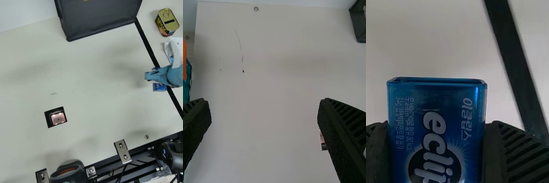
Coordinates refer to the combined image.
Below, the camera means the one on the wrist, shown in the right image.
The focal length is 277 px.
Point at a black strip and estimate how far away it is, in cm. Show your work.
Pixel: (510, 43)
Edge pixels: (499, 47), (520, 40)
Size in pixels = sqrt((520 - 499)^2 + (47 - 40)^2) = 22 px
Actual size ≈ 1.7 cm
Depth = focal length * actual size / size in pixels = 277 * 1.7 / 22 = 21.4 cm
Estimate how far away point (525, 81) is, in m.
0.211
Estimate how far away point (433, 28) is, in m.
0.211
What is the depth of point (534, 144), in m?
0.098
